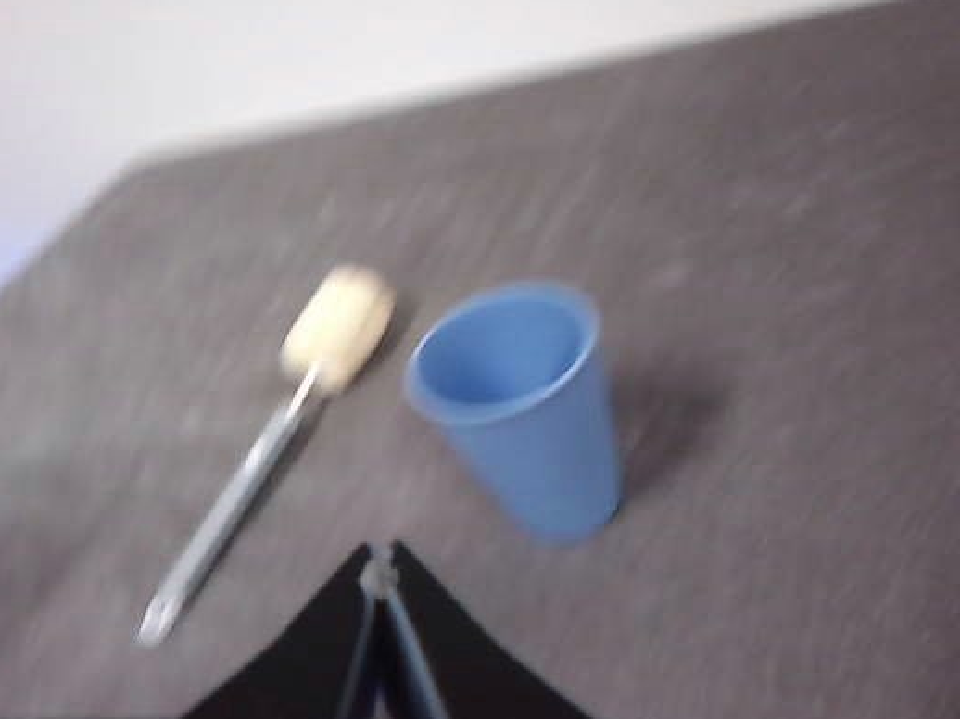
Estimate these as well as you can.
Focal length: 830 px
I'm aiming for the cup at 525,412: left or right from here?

right

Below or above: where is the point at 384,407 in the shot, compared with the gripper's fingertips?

above

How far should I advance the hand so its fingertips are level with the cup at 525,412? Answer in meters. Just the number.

0.186

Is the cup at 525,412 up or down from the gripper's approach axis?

down

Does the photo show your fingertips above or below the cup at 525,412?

below

